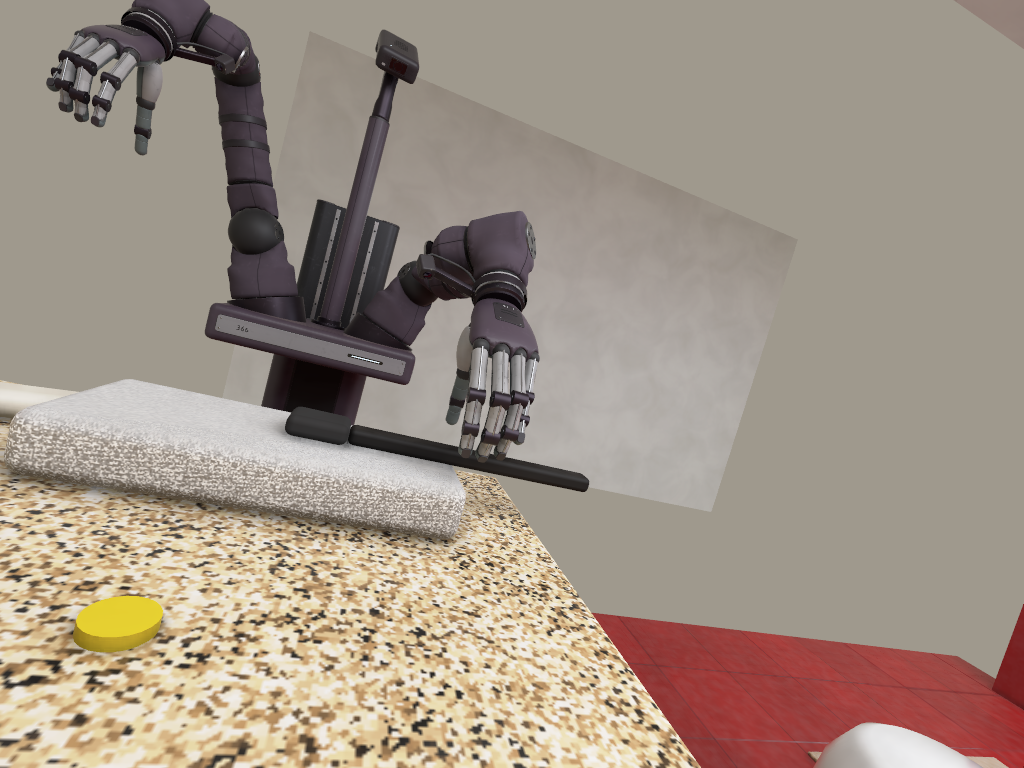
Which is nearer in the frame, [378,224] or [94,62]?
[94,62]

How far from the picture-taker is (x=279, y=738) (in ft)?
0.731

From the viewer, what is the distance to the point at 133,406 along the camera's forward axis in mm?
441

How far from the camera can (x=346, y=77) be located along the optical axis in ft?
11.982

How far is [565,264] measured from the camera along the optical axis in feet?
14.114

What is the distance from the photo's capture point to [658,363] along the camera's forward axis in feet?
15.367

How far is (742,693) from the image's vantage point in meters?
1.976

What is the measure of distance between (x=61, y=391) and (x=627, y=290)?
4342 millimetres

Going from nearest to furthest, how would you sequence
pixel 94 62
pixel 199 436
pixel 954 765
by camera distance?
pixel 199 436 → pixel 94 62 → pixel 954 765

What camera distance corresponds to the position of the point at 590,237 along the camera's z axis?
14.192 feet

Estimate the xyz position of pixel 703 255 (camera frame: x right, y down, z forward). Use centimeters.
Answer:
(178.9, -120.1, 464.2)

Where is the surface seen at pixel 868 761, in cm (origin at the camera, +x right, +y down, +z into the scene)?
(77.3, 81.8, 107.7)

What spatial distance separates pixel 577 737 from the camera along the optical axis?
0.274 meters

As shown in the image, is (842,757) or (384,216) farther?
(384,216)

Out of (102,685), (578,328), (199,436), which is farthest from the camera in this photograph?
(578,328)

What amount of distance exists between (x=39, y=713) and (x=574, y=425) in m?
4.419

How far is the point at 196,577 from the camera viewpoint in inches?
12.54

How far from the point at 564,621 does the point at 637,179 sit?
4562 millimetres

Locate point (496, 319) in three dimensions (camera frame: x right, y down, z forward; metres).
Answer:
(-0.016, -0.068, 0.523)

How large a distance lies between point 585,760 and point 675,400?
15.705ft

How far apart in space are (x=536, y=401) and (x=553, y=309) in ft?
2.698

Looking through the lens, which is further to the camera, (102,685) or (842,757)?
(842,757)

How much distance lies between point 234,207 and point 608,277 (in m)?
3.653
